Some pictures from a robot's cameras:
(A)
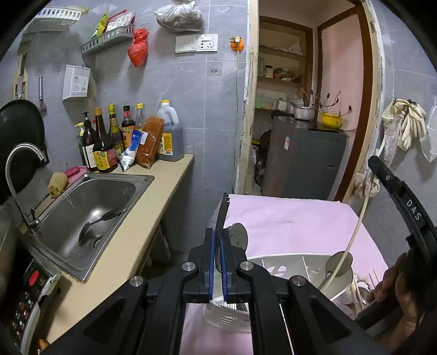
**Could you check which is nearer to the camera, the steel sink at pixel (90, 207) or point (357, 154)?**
the steel sink at pixel (90, 207)

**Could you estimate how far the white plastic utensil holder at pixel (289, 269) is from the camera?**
~7.5 inches

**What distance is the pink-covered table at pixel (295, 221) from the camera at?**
~15.5 inches

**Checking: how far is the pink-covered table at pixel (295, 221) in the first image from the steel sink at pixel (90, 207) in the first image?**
~29.1 inches

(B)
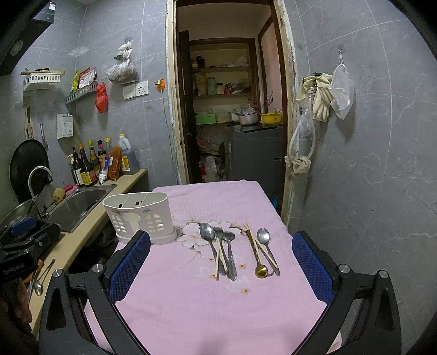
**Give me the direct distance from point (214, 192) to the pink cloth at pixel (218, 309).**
~18.0 inches

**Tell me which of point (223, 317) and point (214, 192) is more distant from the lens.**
point (214, 192)

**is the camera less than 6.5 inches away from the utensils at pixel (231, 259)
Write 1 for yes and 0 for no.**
0

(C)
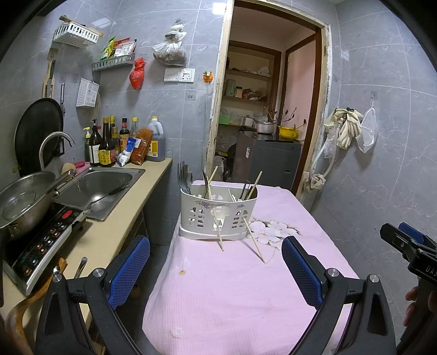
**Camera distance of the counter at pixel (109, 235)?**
~14.5 inches

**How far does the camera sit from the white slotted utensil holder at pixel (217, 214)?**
~15.3 inches

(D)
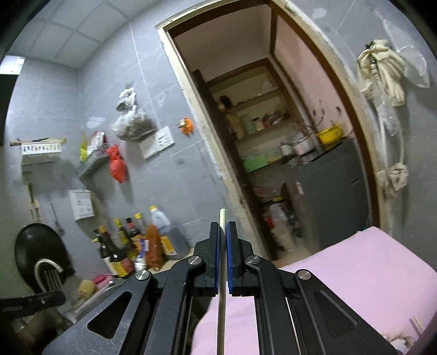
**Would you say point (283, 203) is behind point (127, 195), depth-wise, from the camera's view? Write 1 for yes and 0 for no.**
1

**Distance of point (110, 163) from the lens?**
~27.5 inches

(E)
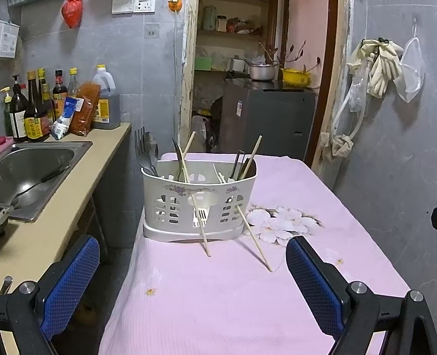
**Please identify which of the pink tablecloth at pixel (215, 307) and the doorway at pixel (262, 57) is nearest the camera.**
the pink tablecloth

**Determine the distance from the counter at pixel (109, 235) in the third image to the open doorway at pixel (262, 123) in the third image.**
~65.0 inches

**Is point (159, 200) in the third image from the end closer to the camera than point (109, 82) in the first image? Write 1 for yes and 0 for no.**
0

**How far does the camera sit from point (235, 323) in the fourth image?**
~9.4 inches

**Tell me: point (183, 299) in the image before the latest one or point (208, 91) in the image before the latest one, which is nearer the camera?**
point (183, 299) in the image before the latest one

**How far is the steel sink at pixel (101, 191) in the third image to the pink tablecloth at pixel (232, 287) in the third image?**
~31.4 inches

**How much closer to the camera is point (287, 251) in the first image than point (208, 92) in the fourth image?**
45.9 inches

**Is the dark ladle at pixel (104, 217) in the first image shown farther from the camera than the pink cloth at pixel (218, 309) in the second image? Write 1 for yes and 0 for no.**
1

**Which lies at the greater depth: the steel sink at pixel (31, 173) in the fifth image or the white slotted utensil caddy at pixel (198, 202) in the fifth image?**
the steel sink

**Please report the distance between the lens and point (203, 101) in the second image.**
~80.6 inches

